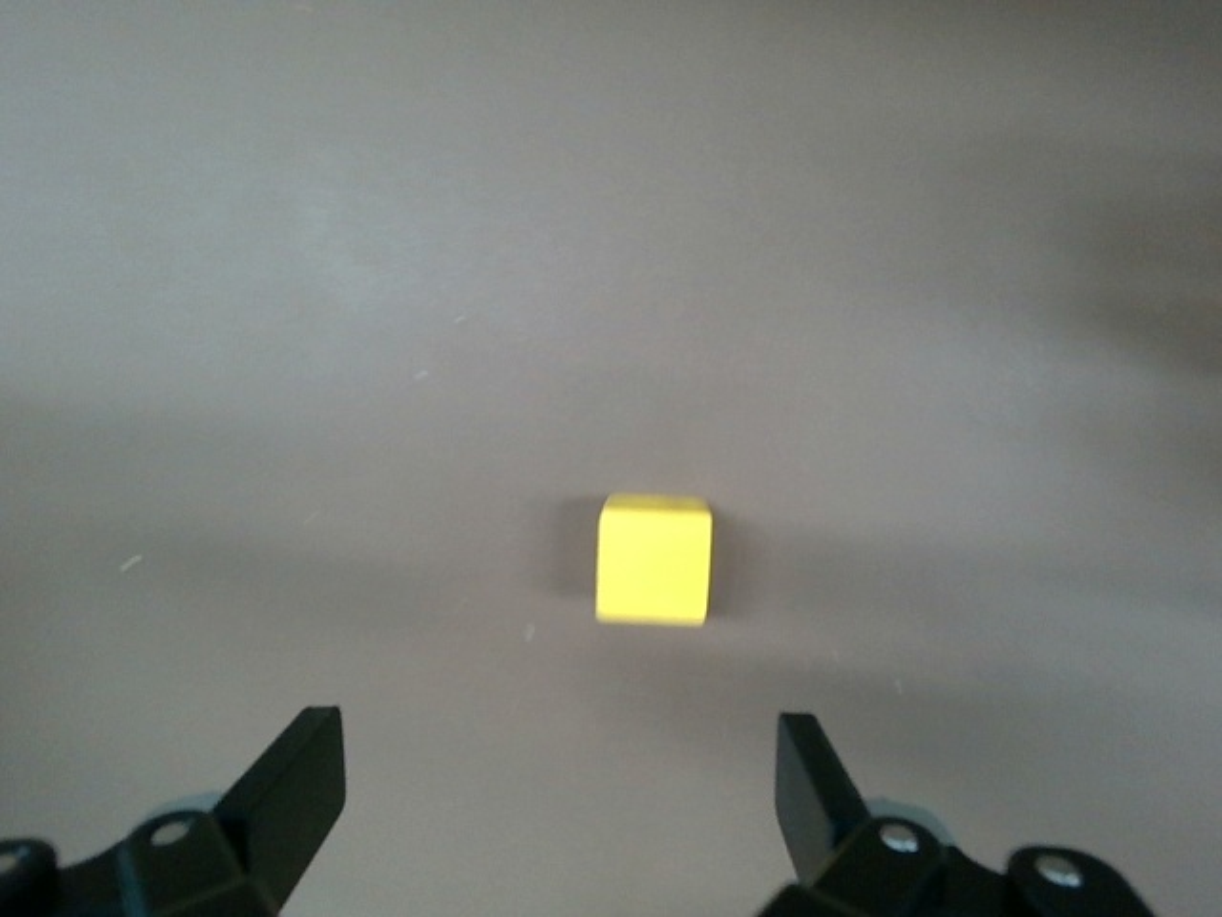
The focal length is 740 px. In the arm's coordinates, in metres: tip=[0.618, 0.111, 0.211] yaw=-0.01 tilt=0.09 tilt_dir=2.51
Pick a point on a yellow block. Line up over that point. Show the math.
Yellow block: at (655, 539)
Where the gripper would land: (615, 567)
Offset right in the picture ≈ 0.019 m
Offset up in the picture ≈ 0.012 m
Picture right, in the arm's axes = (cos(yaw), sin(yaw)) = (cos(-0.01), sin(-0.01)) = (1.000, -0.010)
Picture up, in the arm's axes = (-sin(yaw), cos(yaw)) = (0.010, 1.000)
Move = offset right × picture right + offset up × picture up = 0.019 × (1.000, -0.010) + 0.012 × (0.010, 1.000) = (0.019, 0.012) m
New position = tip + move = (0.618, 0.111) + (0.019, 0.012) = (0.637, 0.123) m
Length of the move = √(0.019² + 0.012²) = 0.022 m
Lined up to begin with (within 0.02 m)? 0.022 ≥ 0.02, so no
